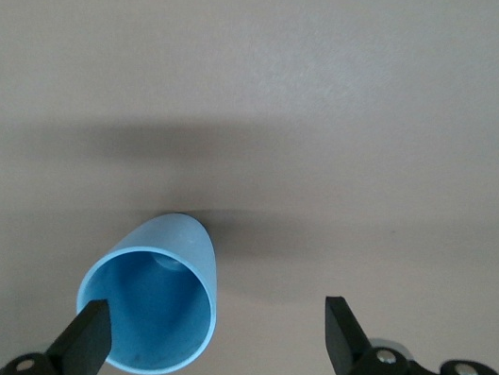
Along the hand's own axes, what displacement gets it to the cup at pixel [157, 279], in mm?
left 55; down 38; forward 119
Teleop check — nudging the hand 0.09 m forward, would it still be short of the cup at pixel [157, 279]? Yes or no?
Yes
